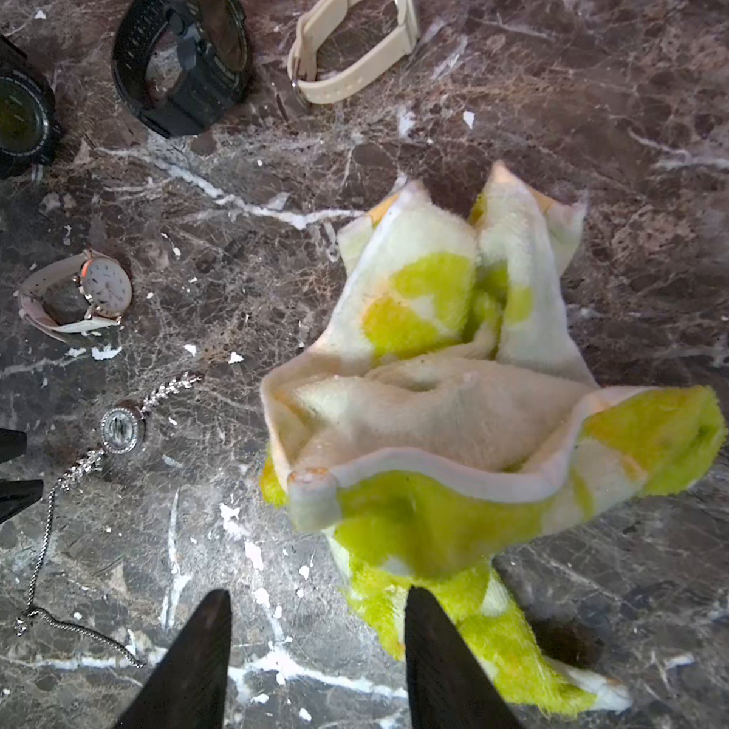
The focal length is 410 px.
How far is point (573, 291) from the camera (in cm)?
18.6
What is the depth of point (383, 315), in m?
0.166
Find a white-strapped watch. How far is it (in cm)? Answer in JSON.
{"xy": [107, 287], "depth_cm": 22.9}
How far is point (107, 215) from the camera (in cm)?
25.1
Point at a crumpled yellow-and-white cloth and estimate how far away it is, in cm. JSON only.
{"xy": [463, 411], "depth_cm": 12.9}
